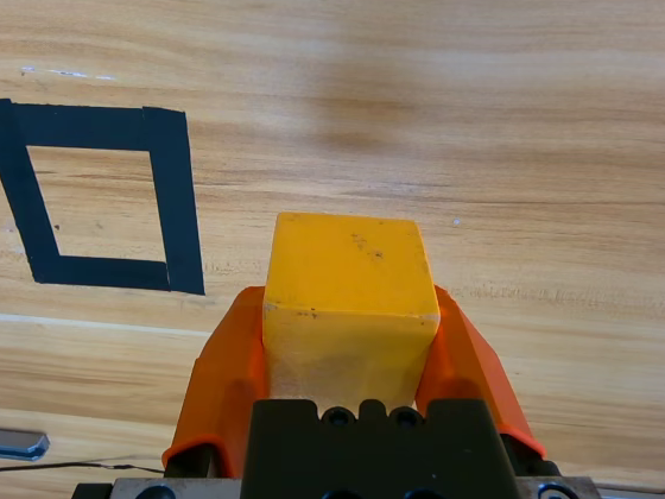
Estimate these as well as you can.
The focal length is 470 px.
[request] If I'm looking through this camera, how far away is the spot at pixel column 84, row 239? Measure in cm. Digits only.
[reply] 24.9
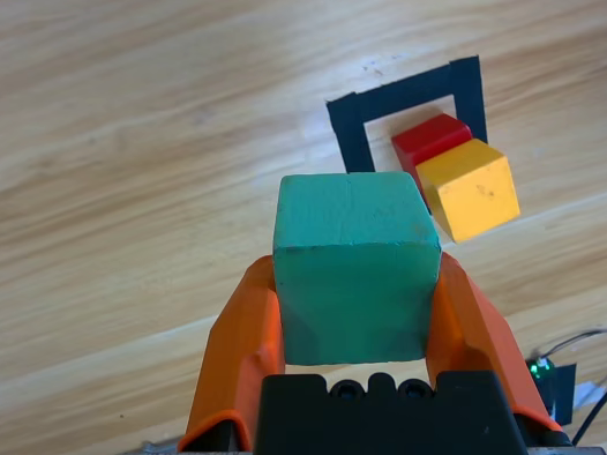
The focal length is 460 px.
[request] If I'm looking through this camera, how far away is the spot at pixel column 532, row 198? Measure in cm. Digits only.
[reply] 33.8
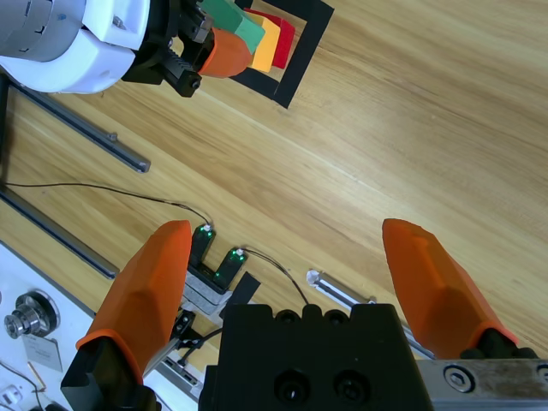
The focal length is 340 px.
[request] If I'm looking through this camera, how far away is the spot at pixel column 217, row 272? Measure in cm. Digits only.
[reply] 43.3
